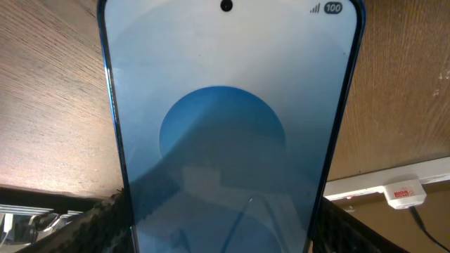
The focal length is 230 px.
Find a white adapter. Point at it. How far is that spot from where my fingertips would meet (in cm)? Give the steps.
Where the fingertips would meet: at (223, 207), depth ≈ 9.5 cm
White adapter: at (405, 194), depth ≈ 34.4 cm
Forward = object depth - fingertip depth = 34.4 - 9.5 = 24.9 cm
Right of the fingertips ≈ 27.5 cm
Down from the fingertips ≈ 6.9 cm
Straight-line distance = sqrt(forward^2 + right^2 + down^2) = sqrt(24.9^2 + 27.5^2 + 6.9^2) = 37.7 cm
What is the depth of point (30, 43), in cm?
11.6
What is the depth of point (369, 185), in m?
0.383
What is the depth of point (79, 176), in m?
0.283
